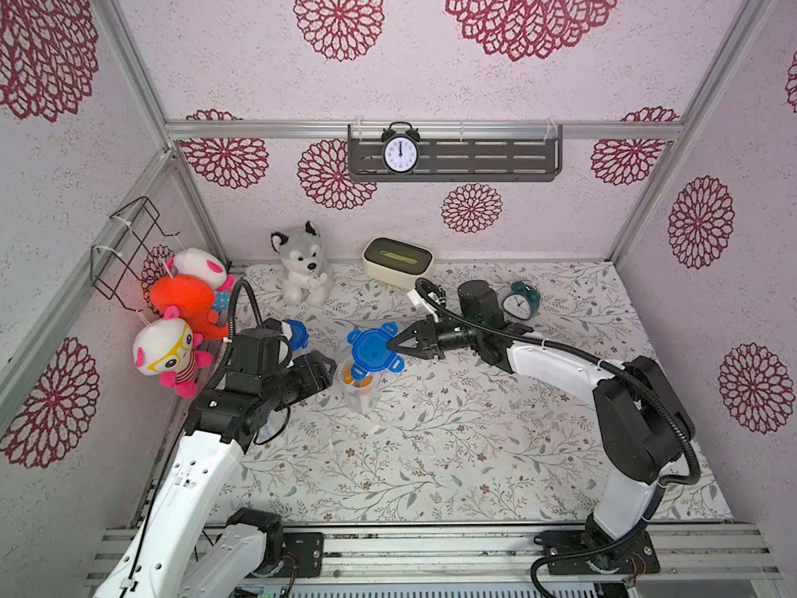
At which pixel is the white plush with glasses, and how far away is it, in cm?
(166, 346), 81.2 cm
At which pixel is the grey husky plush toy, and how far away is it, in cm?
(304, 256), 100.7 cm
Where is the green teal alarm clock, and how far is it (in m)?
(521, 302), 1.075 m
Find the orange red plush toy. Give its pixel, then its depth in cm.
(190, 295), 90.7 cm
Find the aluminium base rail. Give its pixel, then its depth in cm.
(727, 550), 77.2 cm
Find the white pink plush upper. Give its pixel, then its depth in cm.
(187, 261), 95.7 cm
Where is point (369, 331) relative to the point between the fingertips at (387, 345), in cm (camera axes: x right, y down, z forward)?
-3.5, -2.6, 0.9
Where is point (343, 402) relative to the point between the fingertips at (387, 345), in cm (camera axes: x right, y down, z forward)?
-10.7, 14.5, 14.2
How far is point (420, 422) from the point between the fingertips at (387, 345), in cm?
23.2
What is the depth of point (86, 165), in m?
0.735
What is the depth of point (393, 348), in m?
0.792
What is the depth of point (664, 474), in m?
0.527
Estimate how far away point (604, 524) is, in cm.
64.7
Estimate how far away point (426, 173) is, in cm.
95.6
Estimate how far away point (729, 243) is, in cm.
86.2
